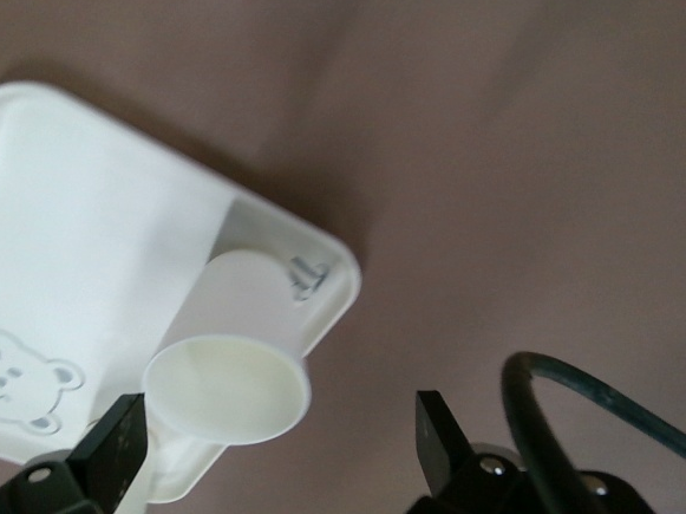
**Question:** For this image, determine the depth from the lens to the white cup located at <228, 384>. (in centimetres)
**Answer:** I'd say 21.9 cm.

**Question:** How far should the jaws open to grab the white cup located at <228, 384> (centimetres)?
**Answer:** Approximately 6.6 cm.

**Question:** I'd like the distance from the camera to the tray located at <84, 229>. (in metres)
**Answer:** About 0.261 m.

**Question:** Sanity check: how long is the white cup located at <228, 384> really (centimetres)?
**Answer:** I'd guess 9.3 cm.

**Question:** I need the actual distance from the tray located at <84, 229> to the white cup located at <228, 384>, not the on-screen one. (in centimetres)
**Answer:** Roughly 12.4 cm in a straight line.

